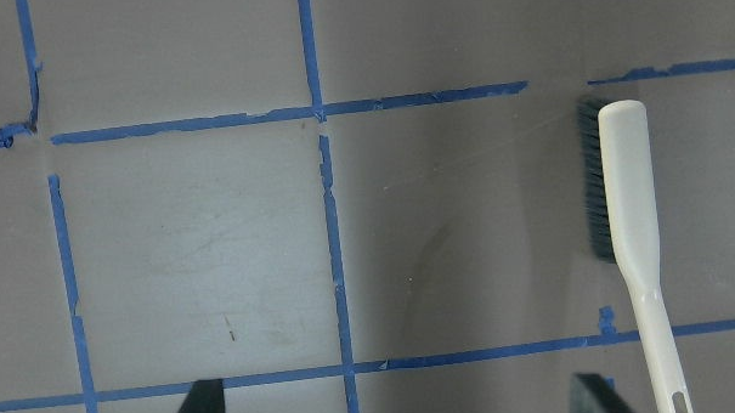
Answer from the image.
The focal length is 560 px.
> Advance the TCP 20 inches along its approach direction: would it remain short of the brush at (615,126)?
No
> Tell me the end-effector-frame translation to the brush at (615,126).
Right 19.4 centimetres, up 7.4 centimetres, forward 29.3 centimetres
